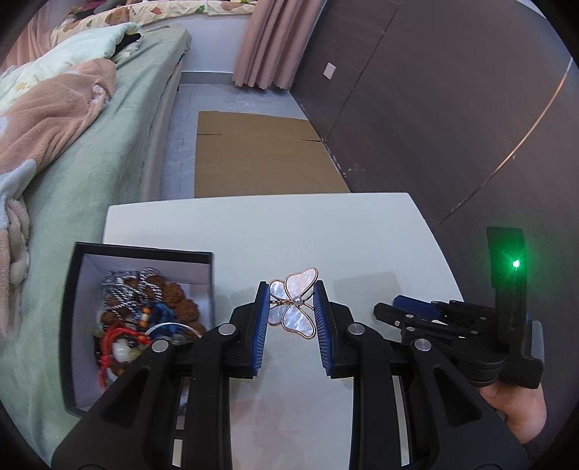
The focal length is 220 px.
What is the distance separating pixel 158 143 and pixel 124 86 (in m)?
0.24

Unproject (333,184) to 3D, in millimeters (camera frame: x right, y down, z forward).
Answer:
(205, -226, 1026)

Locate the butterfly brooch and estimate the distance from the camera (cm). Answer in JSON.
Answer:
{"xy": [295, 302], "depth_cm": 13.0}

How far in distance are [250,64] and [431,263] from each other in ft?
4.91

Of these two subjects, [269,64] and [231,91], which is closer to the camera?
[269,64]

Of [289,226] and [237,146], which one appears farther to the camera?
[237,146]

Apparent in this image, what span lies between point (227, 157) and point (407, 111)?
774mm

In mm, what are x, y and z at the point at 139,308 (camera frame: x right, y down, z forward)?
(-107, 55, 125)

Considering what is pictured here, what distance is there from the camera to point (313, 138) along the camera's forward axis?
120.8 centimetres

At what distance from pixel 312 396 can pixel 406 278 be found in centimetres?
18.5

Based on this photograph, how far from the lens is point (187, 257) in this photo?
0.434ft

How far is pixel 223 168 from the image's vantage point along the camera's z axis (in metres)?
0.88

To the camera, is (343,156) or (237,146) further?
(343,156)

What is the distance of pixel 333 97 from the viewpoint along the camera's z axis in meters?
1.06

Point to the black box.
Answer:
(87, 326)

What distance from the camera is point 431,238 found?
0.31m

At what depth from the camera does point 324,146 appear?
118.5cm

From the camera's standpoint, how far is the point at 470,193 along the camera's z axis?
506 millimetres

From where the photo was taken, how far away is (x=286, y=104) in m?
1.37

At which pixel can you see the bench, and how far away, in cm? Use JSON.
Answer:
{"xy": [253, 231], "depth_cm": 22.3}
